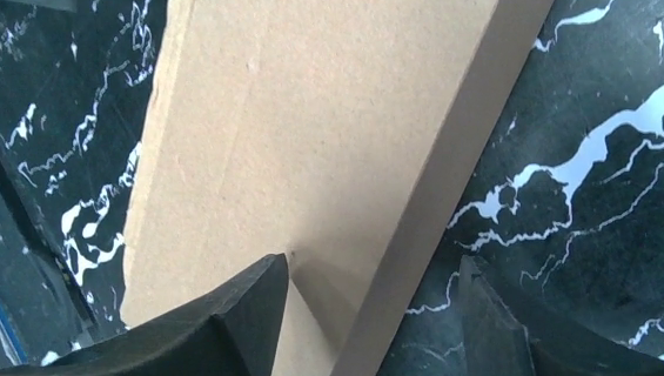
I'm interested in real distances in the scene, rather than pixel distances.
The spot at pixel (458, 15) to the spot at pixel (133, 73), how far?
0.197 m.
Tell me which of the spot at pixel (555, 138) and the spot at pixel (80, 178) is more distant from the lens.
The spot at pixel (80, 178).
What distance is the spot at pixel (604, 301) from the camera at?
0.156 m.
